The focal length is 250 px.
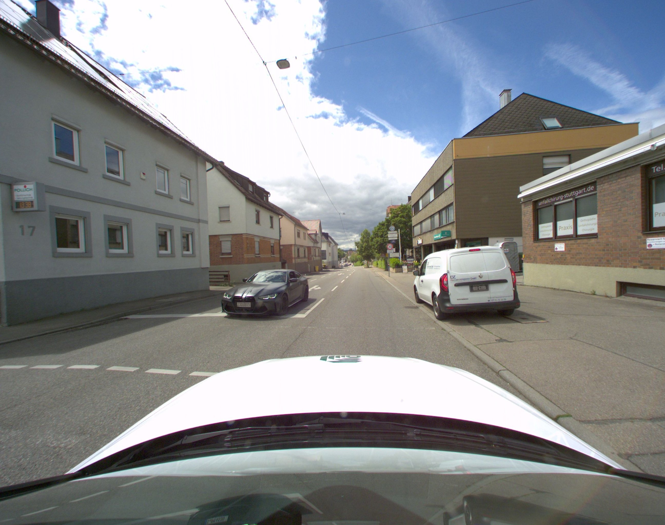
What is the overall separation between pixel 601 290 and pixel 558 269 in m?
1.82

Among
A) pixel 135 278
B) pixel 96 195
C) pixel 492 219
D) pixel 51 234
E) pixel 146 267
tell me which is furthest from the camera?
pixel 492 219

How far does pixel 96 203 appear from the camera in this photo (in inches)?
374

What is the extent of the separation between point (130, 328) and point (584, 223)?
48.1 feet

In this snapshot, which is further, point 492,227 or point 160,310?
point 492,227

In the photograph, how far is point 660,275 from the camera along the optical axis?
6.36 meters

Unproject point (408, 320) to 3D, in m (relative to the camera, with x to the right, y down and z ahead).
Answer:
(1.92, 1.58, 6.74)

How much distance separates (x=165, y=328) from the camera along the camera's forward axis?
6395 mm

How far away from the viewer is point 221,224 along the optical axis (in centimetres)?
2164

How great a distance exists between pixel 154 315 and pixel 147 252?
460 centimetres

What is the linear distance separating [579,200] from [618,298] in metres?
3.65

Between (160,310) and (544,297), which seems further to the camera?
(160,310)

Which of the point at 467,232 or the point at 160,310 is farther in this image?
the point at 467,232

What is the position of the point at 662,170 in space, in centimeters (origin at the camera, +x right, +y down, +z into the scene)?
(822, -226, 628)

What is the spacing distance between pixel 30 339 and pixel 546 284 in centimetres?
1679

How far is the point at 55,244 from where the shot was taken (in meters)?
8.22

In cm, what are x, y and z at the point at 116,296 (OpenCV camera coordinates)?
(-897, 144, 1013)

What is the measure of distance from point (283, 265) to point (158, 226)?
2044 cm

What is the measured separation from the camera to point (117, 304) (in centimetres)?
1011

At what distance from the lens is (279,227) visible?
3016 cm

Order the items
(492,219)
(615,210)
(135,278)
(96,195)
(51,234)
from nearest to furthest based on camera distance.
1. (615,210)
2. (51,234)
3. (96,195)
4. (135,278)
5. (492,219)

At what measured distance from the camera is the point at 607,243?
7.68m

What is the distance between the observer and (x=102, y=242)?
9701 millimetres
